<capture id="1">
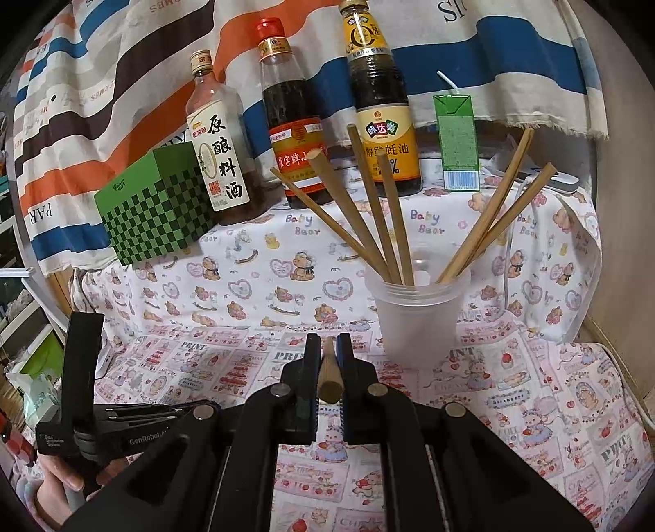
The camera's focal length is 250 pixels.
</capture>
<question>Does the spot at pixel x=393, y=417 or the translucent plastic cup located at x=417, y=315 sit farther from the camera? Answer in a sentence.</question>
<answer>It would be the translucent plastic cup located at x=417, y=315.</answer>
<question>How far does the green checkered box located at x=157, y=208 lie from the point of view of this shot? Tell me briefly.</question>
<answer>9.9 inches or so.</answer>
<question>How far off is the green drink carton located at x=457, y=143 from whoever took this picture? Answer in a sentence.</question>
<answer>The camera is 8.1 inches from the green drink carton located at x=457, y=143.</answer>
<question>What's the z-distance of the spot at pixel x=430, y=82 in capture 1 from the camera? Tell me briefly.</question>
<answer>About 8.6 inches.</answer>
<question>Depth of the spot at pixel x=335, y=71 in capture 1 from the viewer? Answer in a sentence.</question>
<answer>Its depth is about 8.6 inches.</answer>
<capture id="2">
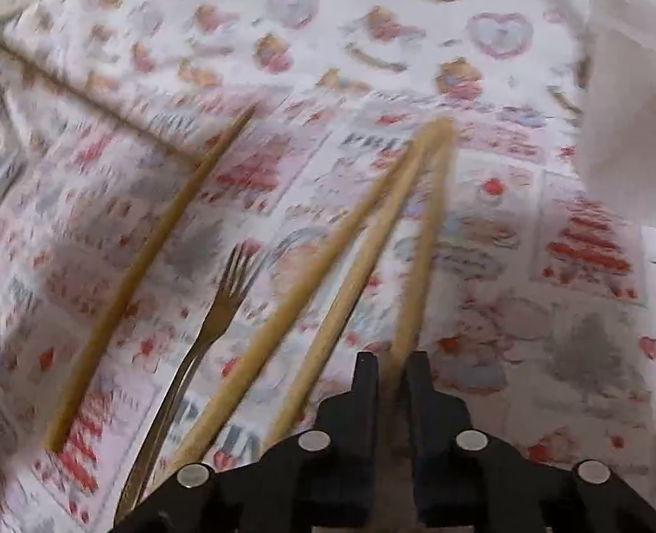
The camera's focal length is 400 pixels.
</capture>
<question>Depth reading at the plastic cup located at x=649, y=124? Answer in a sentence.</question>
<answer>The plastic cup located at x=649, y=124 sits about 4.4 inches away.</answer>
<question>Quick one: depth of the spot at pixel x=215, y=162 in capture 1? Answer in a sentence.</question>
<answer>I'd estimate 10.5 inches.</answer>
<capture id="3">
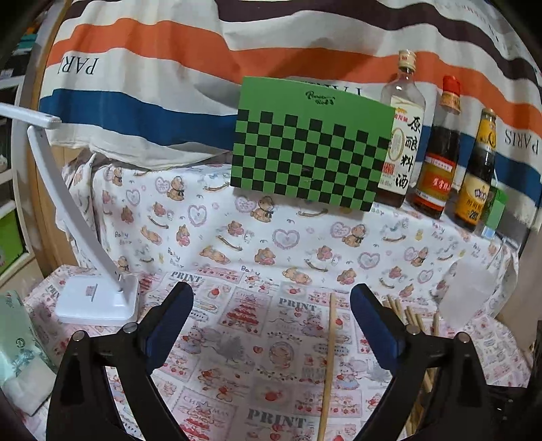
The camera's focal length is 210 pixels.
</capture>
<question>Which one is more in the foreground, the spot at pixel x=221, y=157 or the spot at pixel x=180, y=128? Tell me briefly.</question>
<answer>The spot at pixel x=180, y=128, I think.</answer>
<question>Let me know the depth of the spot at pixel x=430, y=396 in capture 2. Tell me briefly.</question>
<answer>Around 3.8 inches.</answer>
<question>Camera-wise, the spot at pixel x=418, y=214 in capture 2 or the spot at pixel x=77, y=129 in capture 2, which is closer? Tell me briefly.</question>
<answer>Should be the spot at pixel x=418, y=214 in capture 2.</answer>
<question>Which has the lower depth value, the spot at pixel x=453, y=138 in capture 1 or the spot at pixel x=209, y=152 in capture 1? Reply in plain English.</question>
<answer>The spot at pixel x=453, y=138 in capture 1, by the look of it.</answer>
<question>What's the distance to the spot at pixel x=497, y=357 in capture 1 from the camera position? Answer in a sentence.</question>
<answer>I'd say 8.2 inches.</answer>
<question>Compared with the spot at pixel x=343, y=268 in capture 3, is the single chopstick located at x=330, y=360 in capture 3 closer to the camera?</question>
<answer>Yes</answer>
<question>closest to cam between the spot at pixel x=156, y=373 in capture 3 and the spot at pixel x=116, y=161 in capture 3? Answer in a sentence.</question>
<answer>The closer one is the spot at pixel x=156, y=373 in capture 3.</answer>
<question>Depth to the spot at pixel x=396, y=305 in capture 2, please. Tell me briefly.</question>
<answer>Close to 5.8 inches.</answer>
